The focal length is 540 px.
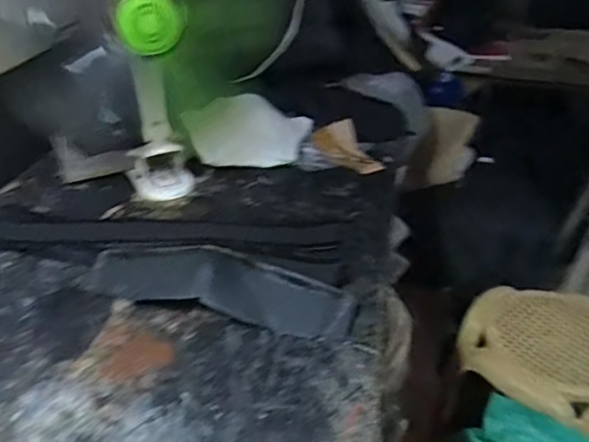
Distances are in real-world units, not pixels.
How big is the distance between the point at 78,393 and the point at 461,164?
1015 millimetres

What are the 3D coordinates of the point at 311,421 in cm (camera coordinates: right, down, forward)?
(1.6, 19.1, 51.4)

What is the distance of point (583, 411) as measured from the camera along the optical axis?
37.86 inches

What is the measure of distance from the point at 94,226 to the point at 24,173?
203 mm

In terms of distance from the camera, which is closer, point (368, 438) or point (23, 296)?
point (368, 438)

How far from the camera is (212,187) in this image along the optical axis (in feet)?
2.83

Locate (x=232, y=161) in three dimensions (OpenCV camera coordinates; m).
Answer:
(-0.105, -0.101, 0.908)

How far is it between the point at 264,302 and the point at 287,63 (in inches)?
20.58

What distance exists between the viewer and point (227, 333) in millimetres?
602

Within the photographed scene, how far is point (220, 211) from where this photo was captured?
2.679ft

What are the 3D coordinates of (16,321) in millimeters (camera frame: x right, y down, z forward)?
(-324, 118, 616)

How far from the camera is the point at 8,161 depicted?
33.59 inches

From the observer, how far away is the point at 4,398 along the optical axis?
52.6cm

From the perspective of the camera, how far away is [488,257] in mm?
1255

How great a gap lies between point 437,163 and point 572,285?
1.768 feet

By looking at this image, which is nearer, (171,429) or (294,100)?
(171,429)

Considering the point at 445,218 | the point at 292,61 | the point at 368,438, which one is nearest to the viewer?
the point at 368,438

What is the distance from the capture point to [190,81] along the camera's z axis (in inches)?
36.21

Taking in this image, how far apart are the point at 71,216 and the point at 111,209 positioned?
0.06m

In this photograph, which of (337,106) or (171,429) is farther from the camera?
(337,106)

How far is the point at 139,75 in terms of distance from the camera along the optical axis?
787 mm

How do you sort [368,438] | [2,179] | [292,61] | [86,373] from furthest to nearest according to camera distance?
1. [292,61]
2. [2,179]
3. [86,373]
4. [368,438]

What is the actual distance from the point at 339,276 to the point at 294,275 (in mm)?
56
